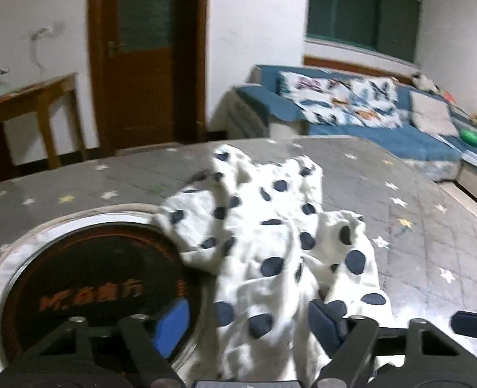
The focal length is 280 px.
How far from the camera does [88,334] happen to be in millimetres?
76

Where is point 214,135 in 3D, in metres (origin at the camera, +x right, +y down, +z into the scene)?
(-0.200, -0.474, 2.269)

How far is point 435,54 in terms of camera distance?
8.400 ft

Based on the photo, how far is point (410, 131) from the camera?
2.095m

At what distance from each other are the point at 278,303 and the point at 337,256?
0.359ft

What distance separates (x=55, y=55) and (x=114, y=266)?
6.913 ft

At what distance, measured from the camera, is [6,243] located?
0.284 meters

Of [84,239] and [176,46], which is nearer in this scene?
[84,239]

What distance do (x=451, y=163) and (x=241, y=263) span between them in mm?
2438

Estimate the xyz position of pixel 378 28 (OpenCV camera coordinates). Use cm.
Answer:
(160.4, -203.4, 265.1)

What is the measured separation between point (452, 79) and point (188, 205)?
11.758ft

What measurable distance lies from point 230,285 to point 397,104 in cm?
268.8

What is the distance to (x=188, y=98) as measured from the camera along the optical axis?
2.265 m

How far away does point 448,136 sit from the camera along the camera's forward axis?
7.093 feet

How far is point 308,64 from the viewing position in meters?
2.466

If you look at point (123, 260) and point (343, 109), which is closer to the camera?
point (123, 260)

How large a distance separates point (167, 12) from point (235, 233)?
7.473 feet

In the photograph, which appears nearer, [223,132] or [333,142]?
[333,142]

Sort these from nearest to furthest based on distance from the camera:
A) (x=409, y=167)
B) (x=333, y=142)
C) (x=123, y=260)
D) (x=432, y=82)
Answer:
(x=123, y=260) → (x=409, y=167) → (x=333, y=142) → (x=432, y=82)

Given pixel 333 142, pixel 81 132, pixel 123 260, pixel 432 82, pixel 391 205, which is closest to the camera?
pixel 123 260

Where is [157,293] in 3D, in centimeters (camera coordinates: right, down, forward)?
(-7.5, 9.0, 24.0)

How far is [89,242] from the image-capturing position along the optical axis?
298 mm

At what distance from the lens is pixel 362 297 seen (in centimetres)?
18.5
